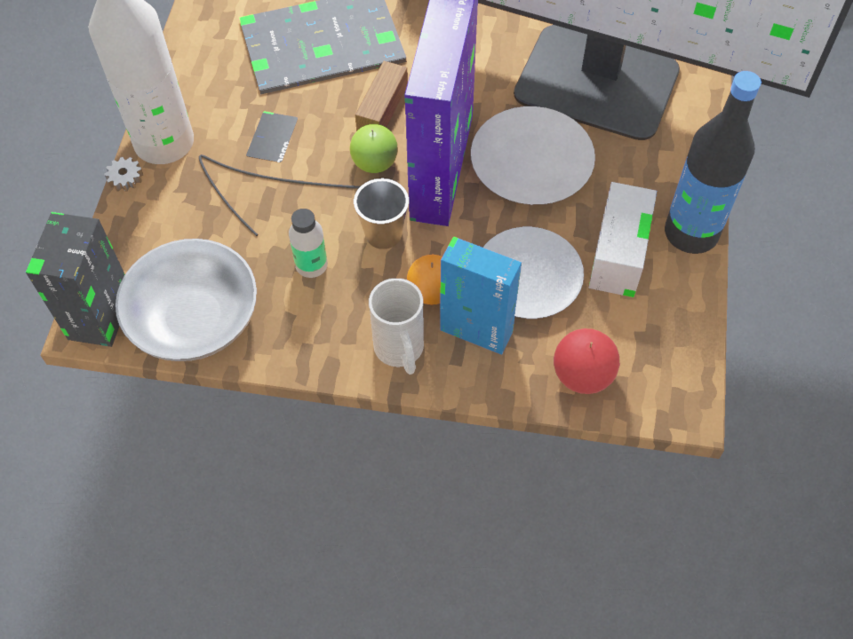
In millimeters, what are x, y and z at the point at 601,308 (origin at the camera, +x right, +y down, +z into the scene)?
(231, -15, 1417)

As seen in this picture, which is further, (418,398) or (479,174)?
(479,174)

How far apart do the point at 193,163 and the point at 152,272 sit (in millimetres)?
204

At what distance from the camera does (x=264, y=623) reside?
2078mm

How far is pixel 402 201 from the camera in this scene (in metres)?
1.436

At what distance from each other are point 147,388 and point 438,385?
1154mm

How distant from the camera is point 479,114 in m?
1.584

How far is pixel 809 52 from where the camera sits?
1408 mm

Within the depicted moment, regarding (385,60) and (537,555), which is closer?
(385,60)

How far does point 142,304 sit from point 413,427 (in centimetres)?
97.2

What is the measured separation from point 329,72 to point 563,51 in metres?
0.358

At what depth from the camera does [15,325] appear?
2.412 meters

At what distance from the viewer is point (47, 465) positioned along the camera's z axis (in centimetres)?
224.4

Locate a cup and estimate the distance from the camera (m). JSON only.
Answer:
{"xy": [381, 208], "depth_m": 1.469}

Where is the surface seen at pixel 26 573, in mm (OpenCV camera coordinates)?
(-797, 507, 2130)

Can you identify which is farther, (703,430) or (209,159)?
(209,159)

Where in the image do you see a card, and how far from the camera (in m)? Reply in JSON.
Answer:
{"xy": [272, 137], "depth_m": 1.564}

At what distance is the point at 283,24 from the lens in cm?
166.3

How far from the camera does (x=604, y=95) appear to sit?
5.206 ft
